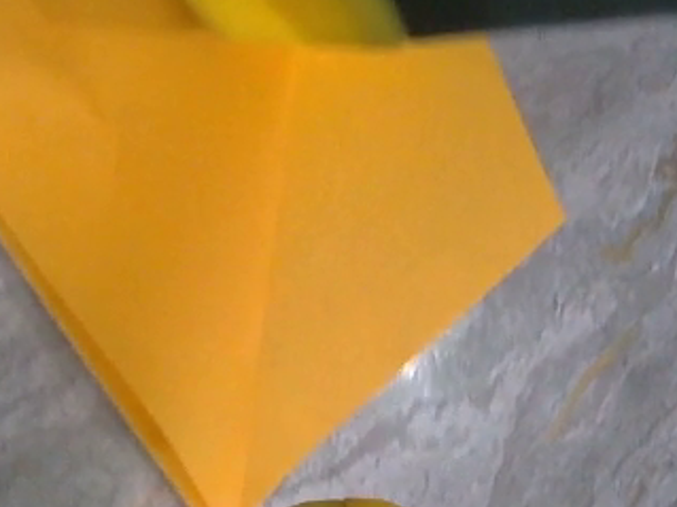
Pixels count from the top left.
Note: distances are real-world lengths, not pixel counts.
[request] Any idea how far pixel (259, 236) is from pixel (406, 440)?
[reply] ~1.9 in.
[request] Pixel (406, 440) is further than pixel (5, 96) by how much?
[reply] ~1.6 in.
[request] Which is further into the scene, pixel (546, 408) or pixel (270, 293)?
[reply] Pixel (546, 408).
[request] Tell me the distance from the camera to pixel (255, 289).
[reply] ~5.2 in.
